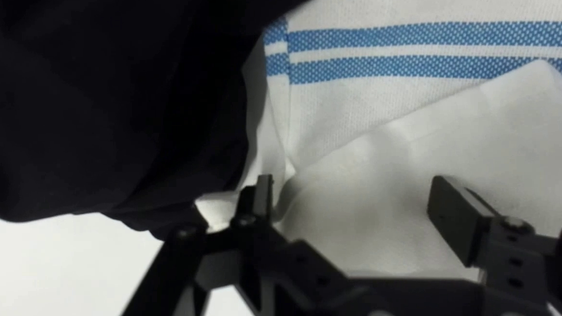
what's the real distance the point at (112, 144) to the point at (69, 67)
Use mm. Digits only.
38
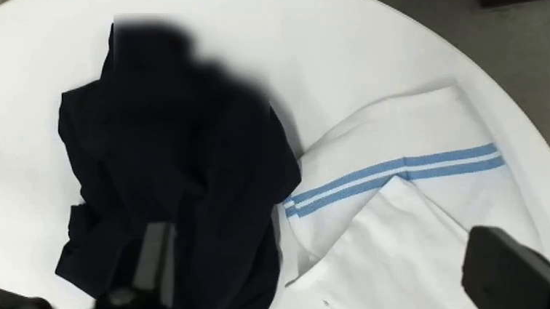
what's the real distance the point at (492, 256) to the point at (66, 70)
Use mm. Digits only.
516
